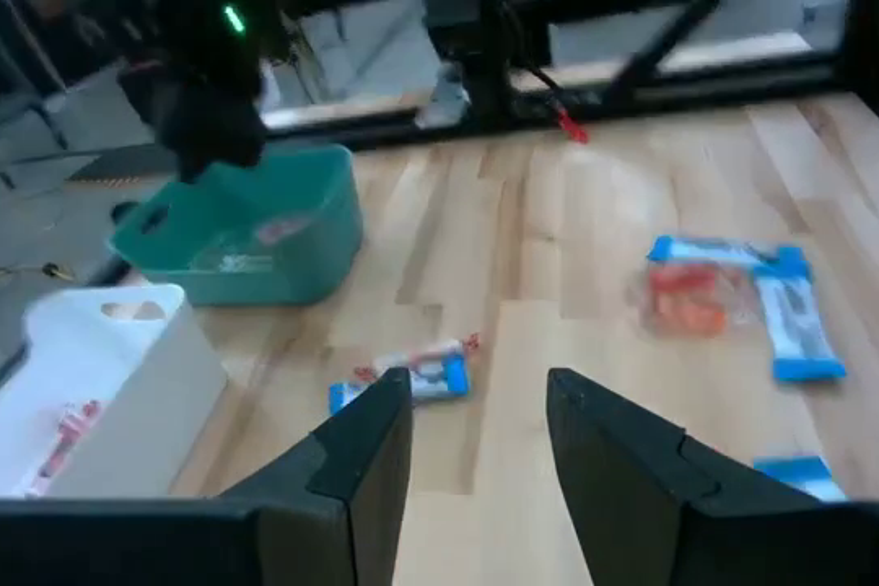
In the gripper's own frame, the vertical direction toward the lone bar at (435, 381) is down.
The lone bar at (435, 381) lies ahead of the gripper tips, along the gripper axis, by 206 mm.
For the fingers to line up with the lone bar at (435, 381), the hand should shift 9 mm to the left.
